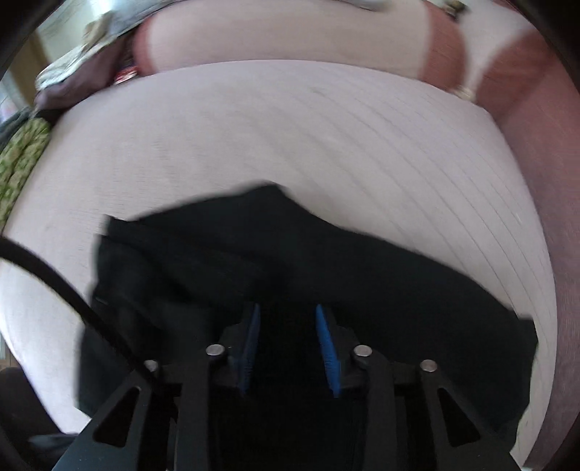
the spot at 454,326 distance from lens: 11 centimetres
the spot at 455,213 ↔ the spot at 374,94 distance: 19 centimetres
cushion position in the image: 290,126
